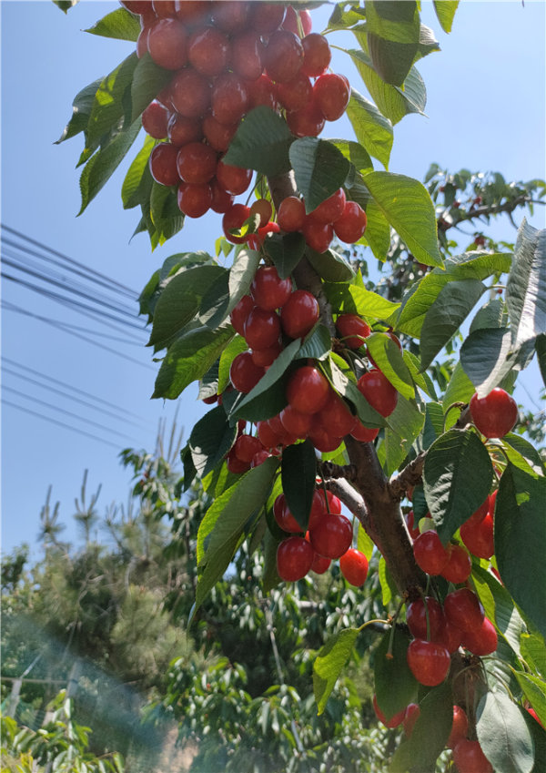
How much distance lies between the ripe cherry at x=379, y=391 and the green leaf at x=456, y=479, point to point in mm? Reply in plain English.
The straight-line distance between the ripe cherry at x=379, y=391 and the green leaf at x=456, y=479 is 56 mm.

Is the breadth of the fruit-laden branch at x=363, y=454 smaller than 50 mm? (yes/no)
Yes

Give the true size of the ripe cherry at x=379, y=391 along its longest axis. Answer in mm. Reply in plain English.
From one end to the other, the ripe cherry at x=379, y=391 is roughly 23 mm.

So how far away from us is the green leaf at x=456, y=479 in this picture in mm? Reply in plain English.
The z-distance from the camera to the green leaf at x=456, y=479 is 325 mm.

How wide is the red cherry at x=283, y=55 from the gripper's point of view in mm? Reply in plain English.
The width across the red cherry at x=283, y=55 works out to 26 mm.

